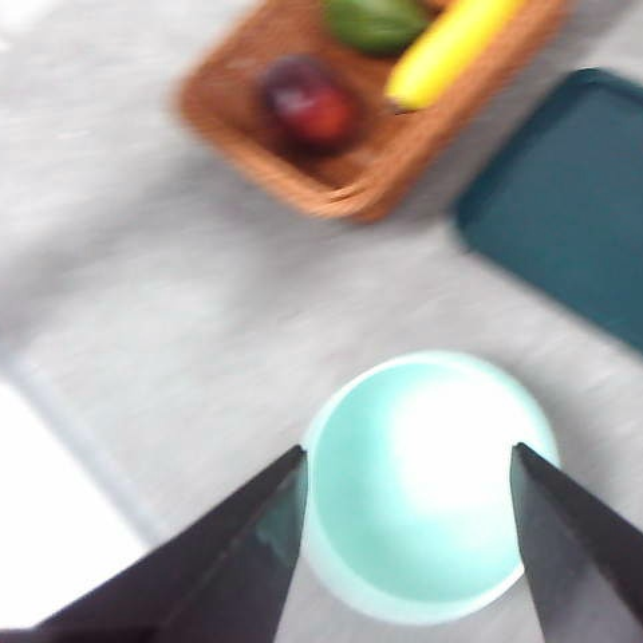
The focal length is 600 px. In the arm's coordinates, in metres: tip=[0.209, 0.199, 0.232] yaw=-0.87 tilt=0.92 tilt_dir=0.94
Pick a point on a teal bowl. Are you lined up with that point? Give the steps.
Teal bowl: at (411, 535)
Where the gripper would land if lowered straight down: (527, 582)
Error right in the picture ≈ -0.059 m
Error up in the picture ≈ 0.023 m
Picture right, in the arm's axes = (cos(yaw), sin(yaw)) = (cos(-0.87), sin(-0.87)) = (0.645, -0.764)
Picture up, in the arm's axes = (-sin(yaw), cos(yaw)) = (0.764, 0.645)
Move = error right · picture right + error up · picture up = -0.059 · (0.645, -0.764) + 0.023 · (0.764, 0.645) = (-0.020, 0.060) m
Target = tip + move = (0.209, 0.199) + (-0.020, 0.060) = (0.189, 0.259) m
Length of the move = √((-0.020)² + 0.060²) = 0.063 m
Lined up (within 0.02 m)? 0.063 ≥ 0.02, so no
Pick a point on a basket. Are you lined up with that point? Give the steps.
Basket: at (358, 184)
Where the gripper would land if lowered straight down: (527, 582)
Error right in the picture ≈ -0.070 m
Error up in the picture ≈ 0.204 m
Picture right, in the arm's axes = (cos(yaw), sin(yaw)) = (cos(-0.87), sin(-0.87)) = (0.645, -0.764)
Picture up, in the arm's axes = (-sin(yaw), cos(yaw)) = (0.764, 0.645)
Move = error right · picture right + error up · picture up = -0.070 · (0.645, -0.764) + 0.204 · (0.764, 0.645) = (0.111, 0.185) m
Target = tip + move = (0.209, 0.199) + (0.111, 0.185) = (0.320, 0.384) m
Length of the move = √(0.111² + 0.185²) = 0.216 m
Lined up (within 0.02 m)? 0.216 ≥ 0.02, so no
